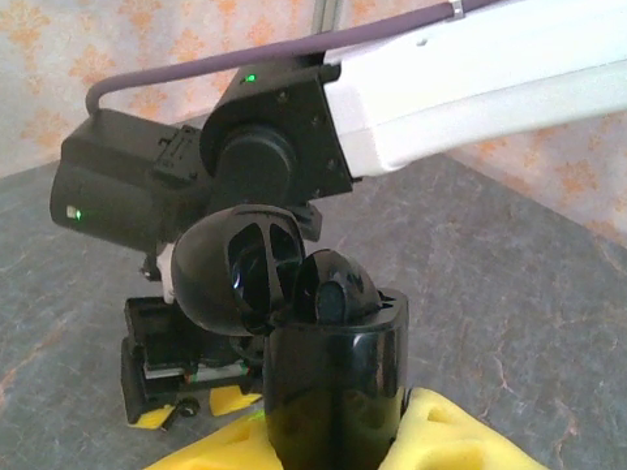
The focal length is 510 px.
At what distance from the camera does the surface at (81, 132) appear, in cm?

26.1 centimetres

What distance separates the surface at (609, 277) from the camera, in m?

0.613 metres

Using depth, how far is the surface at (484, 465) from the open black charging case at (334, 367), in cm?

2.5 centimetres

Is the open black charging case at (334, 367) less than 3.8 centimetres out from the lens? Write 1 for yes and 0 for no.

0

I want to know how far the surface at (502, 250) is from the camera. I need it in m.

0.625 metres

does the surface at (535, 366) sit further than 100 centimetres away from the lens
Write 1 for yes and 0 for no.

0

